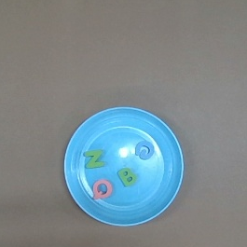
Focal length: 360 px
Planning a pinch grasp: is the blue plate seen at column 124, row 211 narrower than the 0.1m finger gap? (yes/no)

no

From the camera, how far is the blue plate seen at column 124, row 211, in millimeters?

616

